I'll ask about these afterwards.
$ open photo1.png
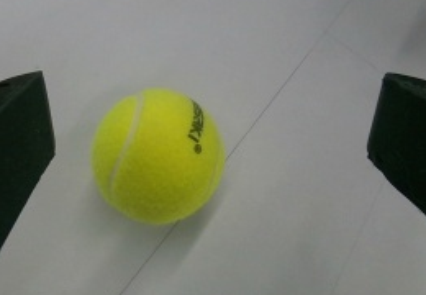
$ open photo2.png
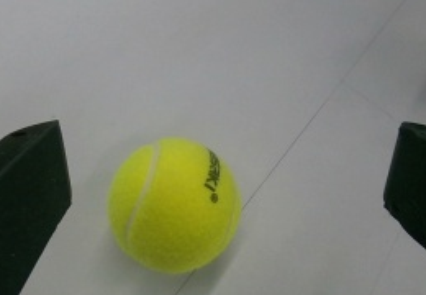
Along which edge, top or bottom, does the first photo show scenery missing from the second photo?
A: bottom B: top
A
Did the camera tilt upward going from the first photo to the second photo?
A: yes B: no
A
